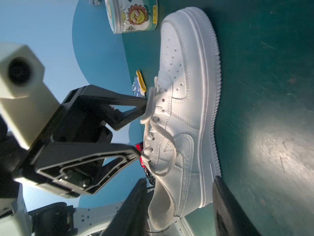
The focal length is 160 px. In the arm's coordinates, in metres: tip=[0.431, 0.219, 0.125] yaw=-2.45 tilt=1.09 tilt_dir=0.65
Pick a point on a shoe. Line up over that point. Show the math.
Shoe: pixel (188, 113)
Where the gripper would land: (280, 130)
Gap right in the image ~ -0.077 m
Gap up in the image ~ -0.009 m, after correcting for the viewing angle (in raw pixels, the point is above the landing spot)
Image right, in the arm's axes = (cos(yaw), sin(yaw)) = (cos(-2.45), sin(-2.45)) = (-0.770, -0.638)
Image up, in the arm's axes = (-sin(yaw), cos(yaw)) = (0.638, -0.770)
Move = gap right * image right + gap up * image up = -0.077 * (-0.770, -0.638) + (-0.009) * (0.638, -0.770) = (0.054, 0.056) m
New position = tip + move = (0.431, 0.219) + (0.054, 0.056) = (0.485, 0.275) m
Length of the move = sqrt(0.054**2 + 0.056**2) = 0.078 m
Lined up to begin with (within 0.02 m)? 0.078 >= 0.02, so no
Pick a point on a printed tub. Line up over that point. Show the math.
Printed tub: pixel (131, 7)
Where the gripper would land: (280, 130)
Gap right in the image ~ -0.257 m
Gap up in the image ~ 0.104 m
Image right, in the arm's axes = (cos(yaw), sin(yaw)) = (cos(-2.45), sin(-2.45)) = (-0.770, -0.638)
Image up, in the arm's axes = (-sin(yaw), cos(yaw)) = (0.638, -0.770)
Move = gap right * image right + gap up * image up = -0.257 * (-0.770, -0.638) + 0.104 * (0.638, -0.770) = (0.264, 0.084) m
New position = tip + move = (0.431, 0.219) + (0.264, 0.084) = (0.695, 0.303) m
Length of the move = sqrt(0.264**2 + 0.084**2) = 0.277 m
Lined up to begin with (within 0.02 m)? 0.277 >= 0.02, so no
